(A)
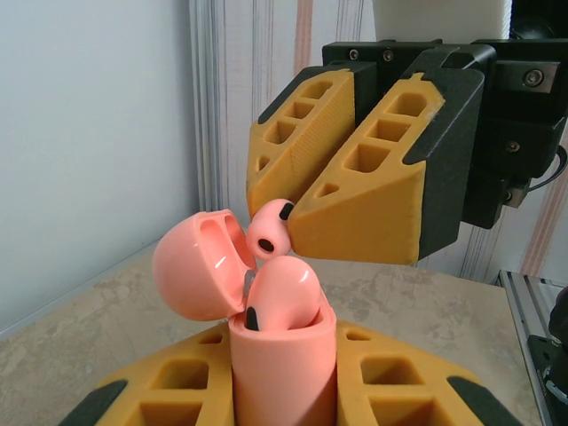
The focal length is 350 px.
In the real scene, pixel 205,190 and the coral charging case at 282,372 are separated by 93.2 centimetres, point to point.
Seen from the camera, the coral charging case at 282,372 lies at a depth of 5.9 centimetres.
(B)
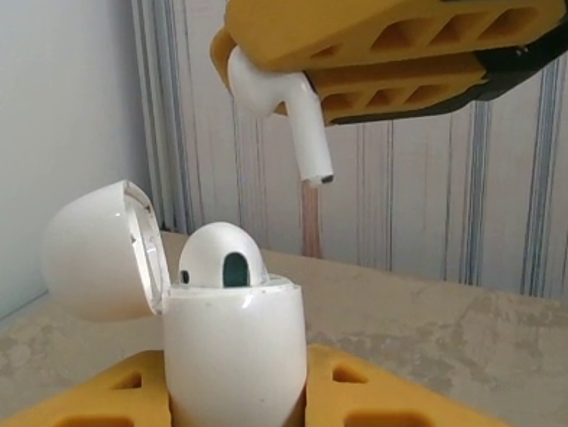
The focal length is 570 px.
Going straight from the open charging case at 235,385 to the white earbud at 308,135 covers 5.1 centimetres.
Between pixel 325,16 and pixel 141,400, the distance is 6.9 centimetres.
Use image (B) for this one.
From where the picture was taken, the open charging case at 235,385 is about 7.1 centimetres away.
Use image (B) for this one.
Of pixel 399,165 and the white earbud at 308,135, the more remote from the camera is pixel 399,165.
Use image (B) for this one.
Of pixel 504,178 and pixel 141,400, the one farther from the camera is pixel 504,178.
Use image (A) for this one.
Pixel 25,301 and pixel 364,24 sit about 83.4 centimetres from each other.
